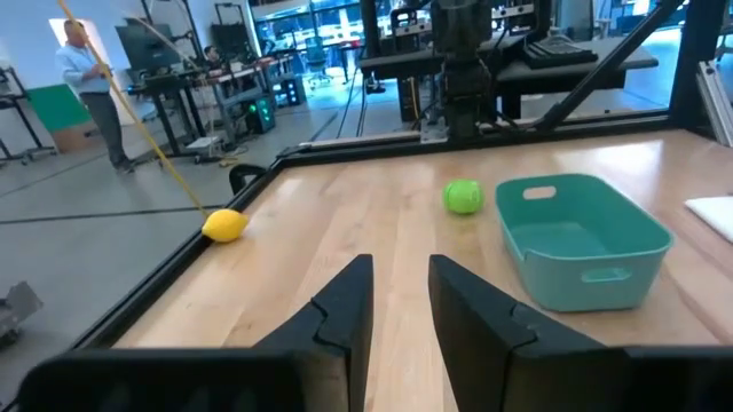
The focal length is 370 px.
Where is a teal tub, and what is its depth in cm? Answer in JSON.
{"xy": [584, 234], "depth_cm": 37.5}
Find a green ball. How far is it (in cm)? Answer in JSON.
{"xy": [463, 196], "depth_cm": 44.4}
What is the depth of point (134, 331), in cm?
35.4
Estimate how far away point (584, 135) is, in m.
0.636
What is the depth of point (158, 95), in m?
3.638
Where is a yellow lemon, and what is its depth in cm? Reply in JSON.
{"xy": [225, 224], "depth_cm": 47.2}
